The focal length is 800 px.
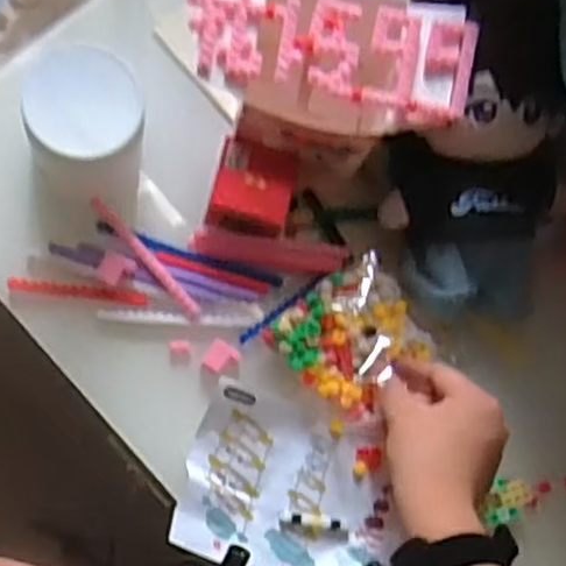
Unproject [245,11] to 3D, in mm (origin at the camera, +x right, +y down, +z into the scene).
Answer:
(-25, -164, 518)

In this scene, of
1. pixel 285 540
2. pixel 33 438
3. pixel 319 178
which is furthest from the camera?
pixel 33 438

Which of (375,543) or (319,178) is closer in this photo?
(375,543)

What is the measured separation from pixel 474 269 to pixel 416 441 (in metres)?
0.139

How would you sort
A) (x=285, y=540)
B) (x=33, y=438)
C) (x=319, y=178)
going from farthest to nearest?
(x=33, y=438) > (x=319, y=178) > (x=285, y=540)

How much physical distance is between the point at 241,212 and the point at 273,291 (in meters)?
0.061

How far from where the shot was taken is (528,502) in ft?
1.888

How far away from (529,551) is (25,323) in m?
0.391

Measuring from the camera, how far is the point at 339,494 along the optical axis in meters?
0.555

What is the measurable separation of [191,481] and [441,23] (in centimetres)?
32.6

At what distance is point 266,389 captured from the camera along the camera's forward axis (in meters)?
0.561

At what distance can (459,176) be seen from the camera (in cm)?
57.7

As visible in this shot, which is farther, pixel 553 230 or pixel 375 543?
pixel 553 230

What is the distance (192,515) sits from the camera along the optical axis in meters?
0.509

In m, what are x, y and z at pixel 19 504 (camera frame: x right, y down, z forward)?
(-0.474, 0.398, 1.371)

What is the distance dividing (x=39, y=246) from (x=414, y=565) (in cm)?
32.3

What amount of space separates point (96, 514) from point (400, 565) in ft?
3.402

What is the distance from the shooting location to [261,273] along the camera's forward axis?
1.895ft

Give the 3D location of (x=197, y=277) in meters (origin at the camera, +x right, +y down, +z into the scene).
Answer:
(-0.061, -0.003, 0.569)

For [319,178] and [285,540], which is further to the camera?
[319,178]

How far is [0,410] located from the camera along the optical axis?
4.525 feet

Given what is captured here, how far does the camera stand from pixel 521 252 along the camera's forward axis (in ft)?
1.934

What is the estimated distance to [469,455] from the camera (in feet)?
1.603
